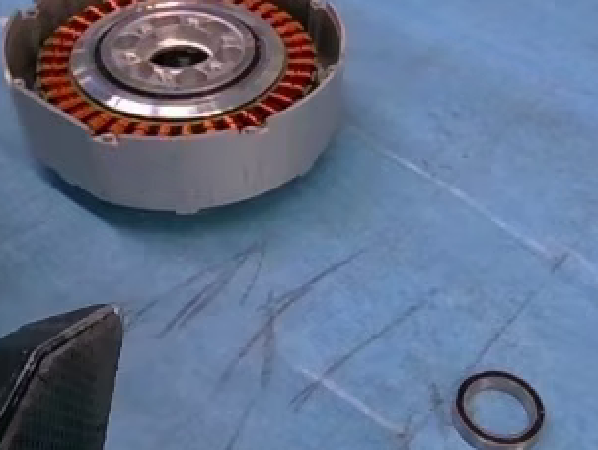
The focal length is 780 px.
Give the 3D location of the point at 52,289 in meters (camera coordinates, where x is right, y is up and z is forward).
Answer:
(-0.067, -0.018, 0.212)

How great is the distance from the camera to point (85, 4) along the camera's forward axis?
253 millimetres

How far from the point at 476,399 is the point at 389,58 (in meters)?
0.138

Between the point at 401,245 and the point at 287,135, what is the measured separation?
0.152 feet

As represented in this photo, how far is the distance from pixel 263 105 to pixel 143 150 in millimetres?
37

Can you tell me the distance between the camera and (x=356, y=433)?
0.624 ft

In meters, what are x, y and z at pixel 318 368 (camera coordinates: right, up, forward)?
(0.005, -0.037, 0.201)

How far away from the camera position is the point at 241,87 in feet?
0.739

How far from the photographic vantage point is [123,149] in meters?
0.208

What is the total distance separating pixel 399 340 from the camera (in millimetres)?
207

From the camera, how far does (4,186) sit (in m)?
0.236

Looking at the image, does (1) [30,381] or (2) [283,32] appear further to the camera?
(2) [283,32]

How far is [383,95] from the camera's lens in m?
0.271

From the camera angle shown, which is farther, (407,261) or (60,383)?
(407,261)

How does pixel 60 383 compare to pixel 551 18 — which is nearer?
pixel 60 383

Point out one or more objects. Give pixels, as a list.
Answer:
- small thin metal ring (500, 411)

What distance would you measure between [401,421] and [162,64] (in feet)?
0.409

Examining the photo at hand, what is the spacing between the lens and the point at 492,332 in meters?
0.210
